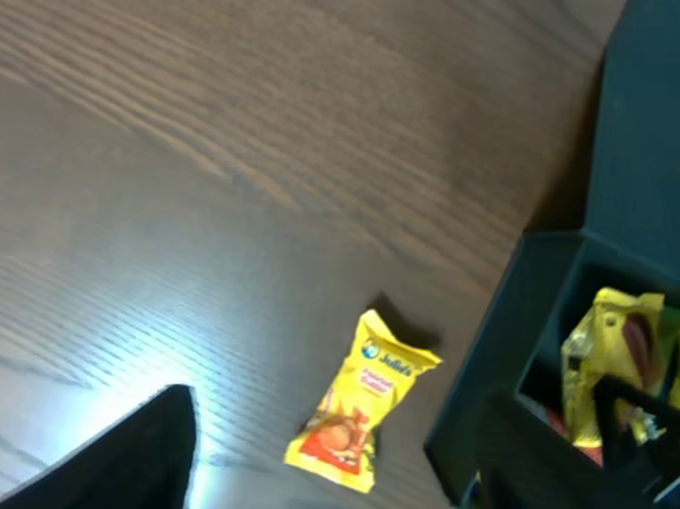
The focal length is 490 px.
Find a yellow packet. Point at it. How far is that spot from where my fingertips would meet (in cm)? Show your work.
Where the fingertips would meet: pixel (327, 411), depth: about 9.5 cm
Yellow packet: pixel (333, 446), depth: about 33.6 cm
Ahead = object depth - fingertip depth = 33.6 - 9.5 = 24.1 cm
Right of the fingertips: about 0.2 cm
Down from the fingertips: about 11.0 cm
Distance = sqrt(ahead^2 + right^2 + down^2) = sqrt(24.1^2 + 0.2^2 + 11.0^2) = 26.5 cm
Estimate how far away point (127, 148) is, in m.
0.359
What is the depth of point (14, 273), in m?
0.354
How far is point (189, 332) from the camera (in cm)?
36.0
